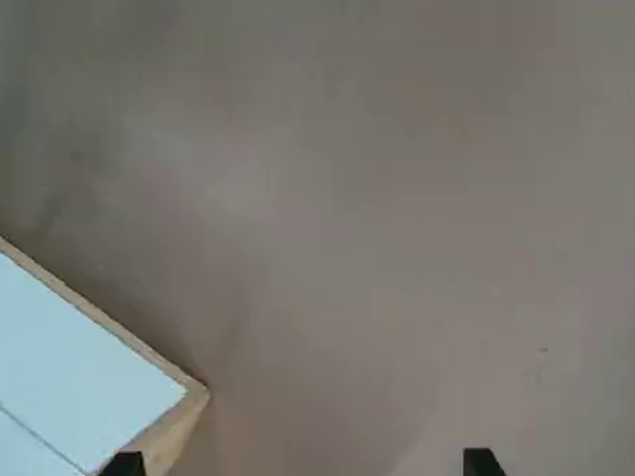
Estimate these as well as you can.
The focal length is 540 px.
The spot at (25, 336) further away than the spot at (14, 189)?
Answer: no
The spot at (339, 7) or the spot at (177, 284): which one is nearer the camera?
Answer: the spot at (339, 7)
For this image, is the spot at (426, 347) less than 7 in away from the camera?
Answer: no
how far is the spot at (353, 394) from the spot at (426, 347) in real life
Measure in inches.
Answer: roughly 2.4 in
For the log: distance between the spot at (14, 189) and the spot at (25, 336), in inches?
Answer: roughly 5.0 in
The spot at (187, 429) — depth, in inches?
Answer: roughly 15.4 in
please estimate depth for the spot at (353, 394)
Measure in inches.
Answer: roughly 14.0 in
